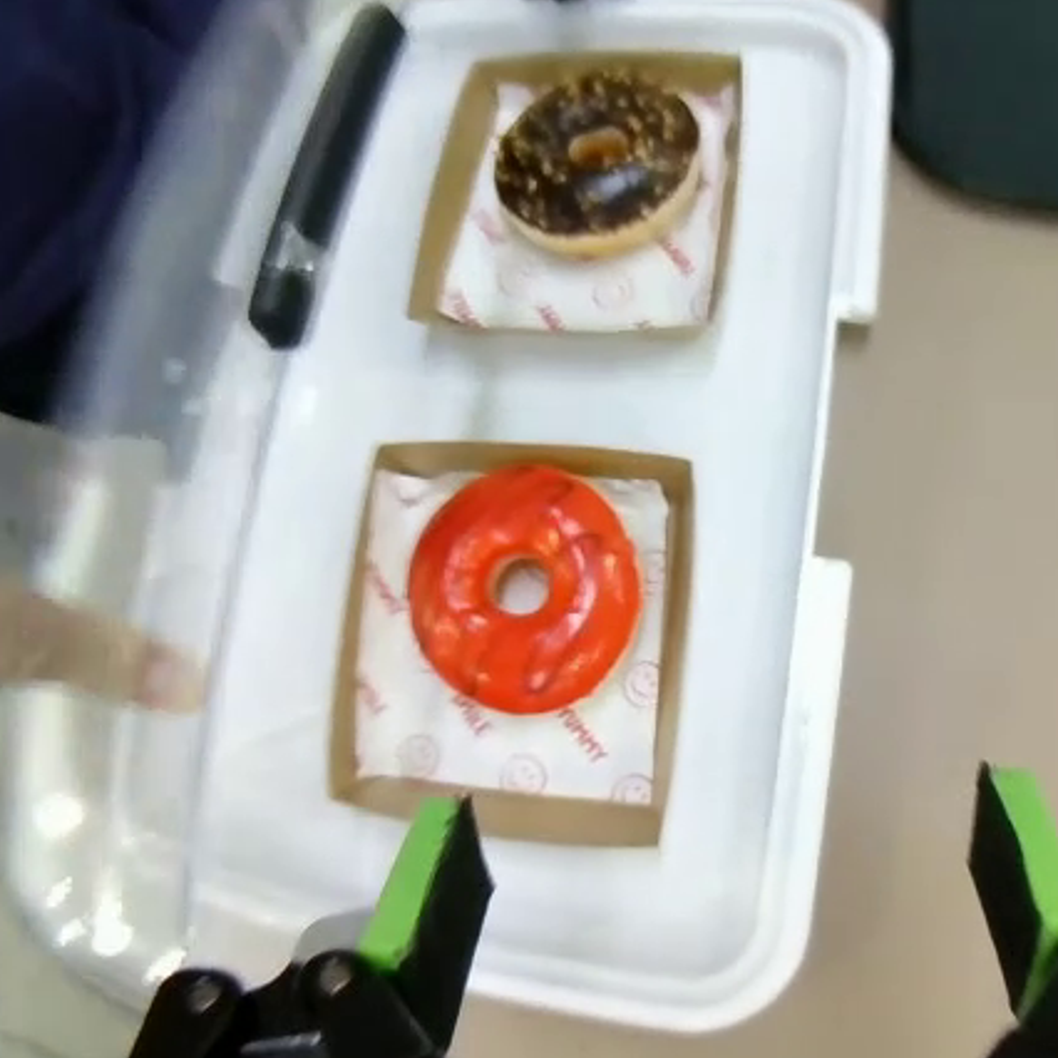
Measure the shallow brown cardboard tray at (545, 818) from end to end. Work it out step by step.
True span ≈ 14.9 cm
Edges: (492, 836), (532, 445)
Span in the image = √((532 - 492)² + (836 - 445)²) = 393 px
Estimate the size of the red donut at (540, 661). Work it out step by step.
True span ≈ 8.9 cm
Edges: (449, 684), (600, 496)
Span in the image = √((600 - 449)² + (684 - 496)²) = 241 px
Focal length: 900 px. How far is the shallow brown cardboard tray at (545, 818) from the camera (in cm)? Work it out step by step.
Distance = focal length · true span / span in the image = 900 · 14.9 / 393 = 34.1 cm
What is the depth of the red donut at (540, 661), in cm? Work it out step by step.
Distance = focal length · true span / span in the image = 900 · 8.9 / 241 = 33.2 cm
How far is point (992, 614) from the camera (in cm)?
34.0
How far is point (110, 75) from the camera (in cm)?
40.9
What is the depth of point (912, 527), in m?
0.351
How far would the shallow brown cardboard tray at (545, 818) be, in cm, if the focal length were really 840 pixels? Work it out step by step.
Distance = focal length · true span / span in the image = 840 · 14.9 / 393 = 31.8 cm
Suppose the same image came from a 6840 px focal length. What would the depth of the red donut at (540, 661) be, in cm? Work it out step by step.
Distance = focal length · true span / span in the image = 6840 · 8.9 / 241 = 252.6 cm
